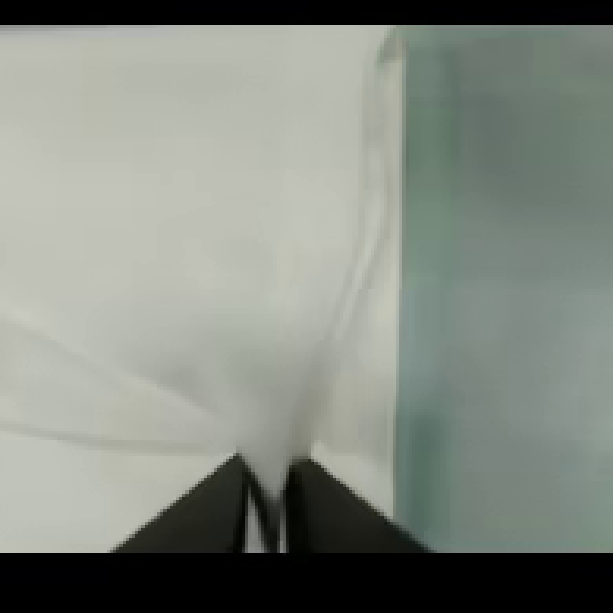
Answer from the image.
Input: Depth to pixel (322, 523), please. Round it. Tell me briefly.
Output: The depth of pixel (322, 523) is 15 cm.
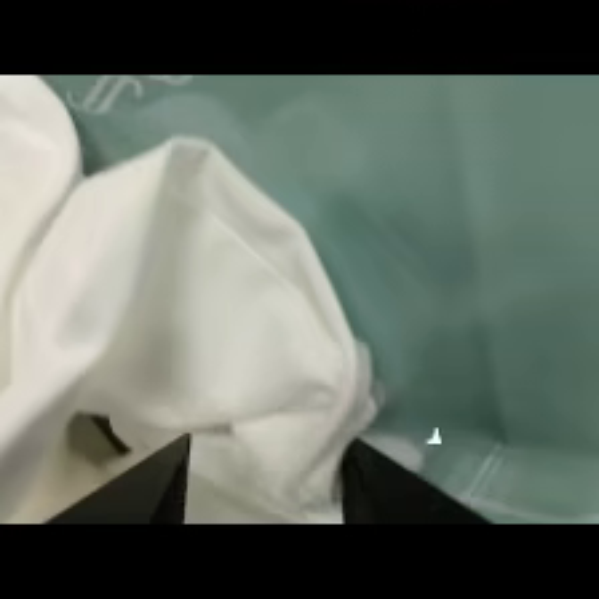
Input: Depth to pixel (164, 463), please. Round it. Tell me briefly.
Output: The depth of pixel (164, 463) is 17 cm.
